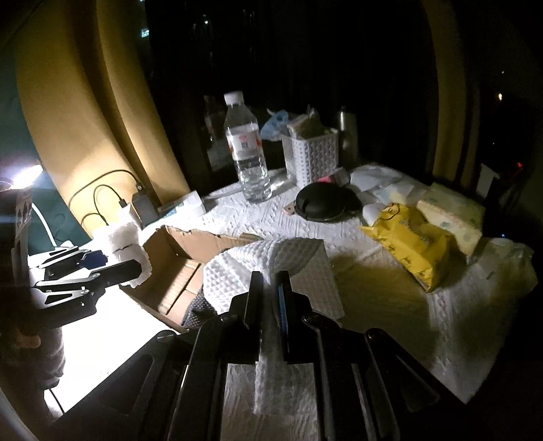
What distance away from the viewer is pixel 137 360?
1.98 inches

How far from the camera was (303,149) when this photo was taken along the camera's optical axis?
0.38 metres

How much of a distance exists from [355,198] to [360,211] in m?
0.03

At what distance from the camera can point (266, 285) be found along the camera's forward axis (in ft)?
0.37

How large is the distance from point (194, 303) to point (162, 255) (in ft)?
0.41

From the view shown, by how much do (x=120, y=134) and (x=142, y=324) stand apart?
0.34 meters

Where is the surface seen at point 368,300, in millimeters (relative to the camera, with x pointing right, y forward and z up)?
(125, 230, -100)

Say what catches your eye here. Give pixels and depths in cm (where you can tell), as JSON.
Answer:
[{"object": "white perforated basket", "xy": [314, 156], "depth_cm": 39.5}, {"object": "water bottle", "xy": [246, 149]}, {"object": "yellow packet", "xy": [412, 241], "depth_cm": 22.4}, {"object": "white waffle-textured paper towel", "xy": [272, 258]}, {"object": "round black case", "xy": [321, 204], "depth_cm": 33.3}]

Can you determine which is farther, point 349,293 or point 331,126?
point 331,126

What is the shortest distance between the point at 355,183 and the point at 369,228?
0.15 meters

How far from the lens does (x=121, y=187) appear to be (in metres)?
0.35

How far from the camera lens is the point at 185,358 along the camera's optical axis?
0.207 feet

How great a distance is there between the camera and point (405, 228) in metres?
0.24

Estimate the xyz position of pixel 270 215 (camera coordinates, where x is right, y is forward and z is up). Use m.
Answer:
(0.002, 0.394, 0.012)

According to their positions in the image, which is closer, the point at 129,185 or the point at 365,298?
the point at 365,298

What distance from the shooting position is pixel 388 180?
1.134 ft

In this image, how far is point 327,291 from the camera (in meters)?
0.14

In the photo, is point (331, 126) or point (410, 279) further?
point (331, 126)
